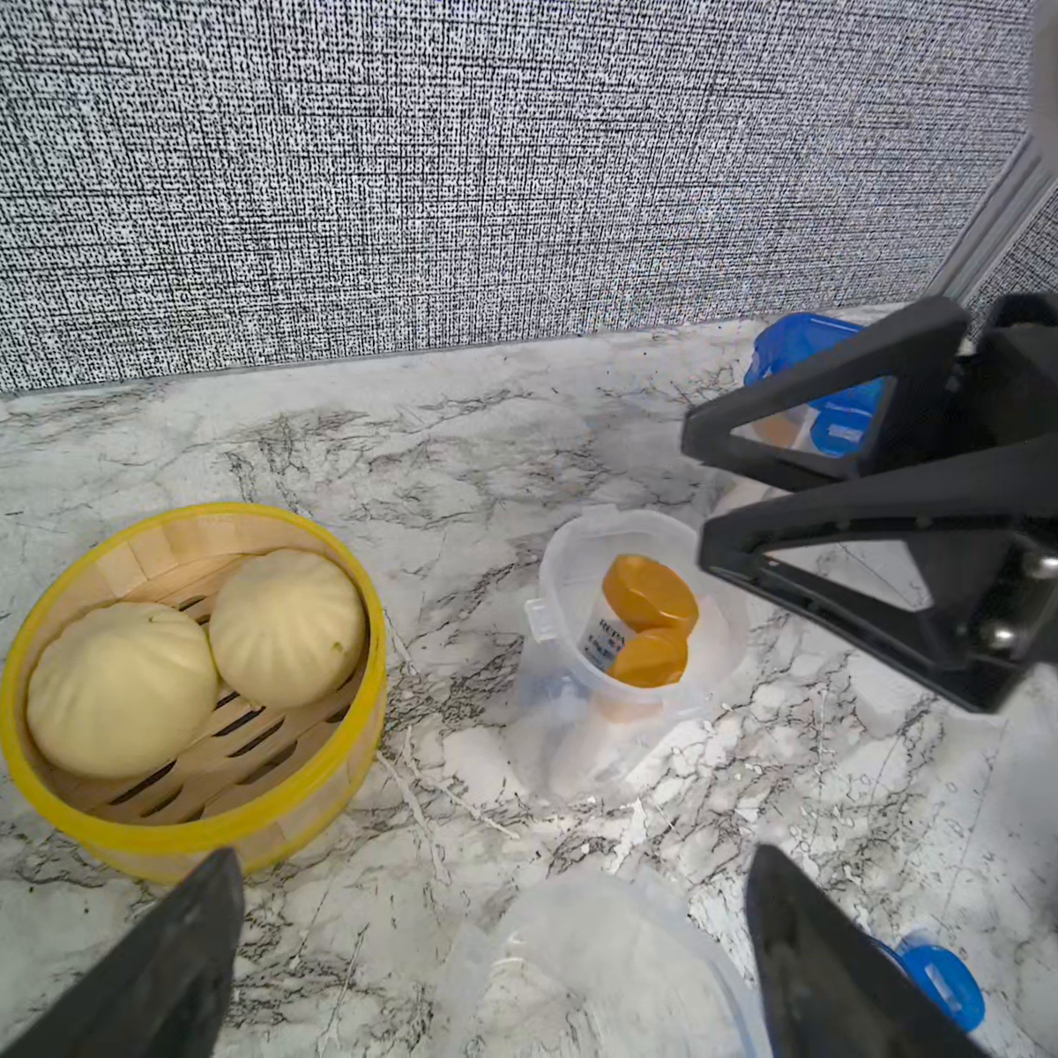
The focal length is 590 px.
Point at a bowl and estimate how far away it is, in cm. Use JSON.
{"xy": [166, 563], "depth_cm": 30.3}
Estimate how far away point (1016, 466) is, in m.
0.12
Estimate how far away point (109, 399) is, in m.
0.42
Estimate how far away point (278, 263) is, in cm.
46.8
